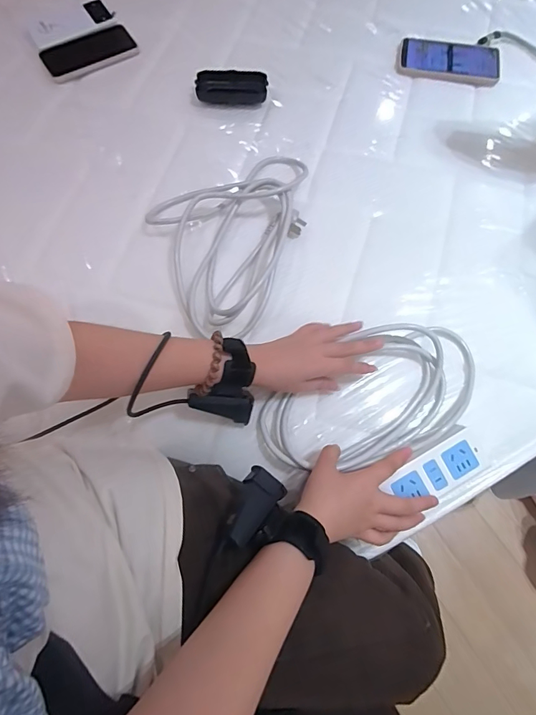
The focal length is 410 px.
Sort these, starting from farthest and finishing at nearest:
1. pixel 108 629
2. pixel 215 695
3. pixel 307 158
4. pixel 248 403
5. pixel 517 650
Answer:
1. pixel 517 650
2. pixel 307 158
3. pixel 248 403
4. pixel 108 629
5. pixel 215 695

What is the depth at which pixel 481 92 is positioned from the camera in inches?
27.24

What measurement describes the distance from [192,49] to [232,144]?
0.768 feet

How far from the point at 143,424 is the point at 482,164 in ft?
2.055

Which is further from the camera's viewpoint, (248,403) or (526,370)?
(526,370)

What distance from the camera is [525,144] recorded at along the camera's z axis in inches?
25.99

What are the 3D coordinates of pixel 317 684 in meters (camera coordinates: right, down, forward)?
(0.045, 0.299, 0.380)

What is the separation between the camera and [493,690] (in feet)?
2.666

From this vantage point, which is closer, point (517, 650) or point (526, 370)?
point (526, 370)

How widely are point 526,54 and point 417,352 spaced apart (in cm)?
63.2

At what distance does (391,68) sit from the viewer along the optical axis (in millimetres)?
706

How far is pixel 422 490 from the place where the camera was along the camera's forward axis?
454 millimetres

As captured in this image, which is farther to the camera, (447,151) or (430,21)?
(430,21)

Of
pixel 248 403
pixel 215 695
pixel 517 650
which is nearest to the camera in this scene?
pixel 215 695

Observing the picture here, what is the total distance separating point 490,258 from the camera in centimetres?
57.4

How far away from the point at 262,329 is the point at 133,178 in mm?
316

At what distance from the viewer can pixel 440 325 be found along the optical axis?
53.9 centimetres

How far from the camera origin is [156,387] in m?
0.415

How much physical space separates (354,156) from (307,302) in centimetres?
26.7

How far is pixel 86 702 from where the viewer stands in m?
0.269

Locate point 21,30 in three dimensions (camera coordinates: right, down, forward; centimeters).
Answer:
(-43.9, -58.2, 72.4)

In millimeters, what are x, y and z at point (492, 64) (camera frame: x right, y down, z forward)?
(384, -502, 705)

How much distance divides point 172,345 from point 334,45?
2.193 ft
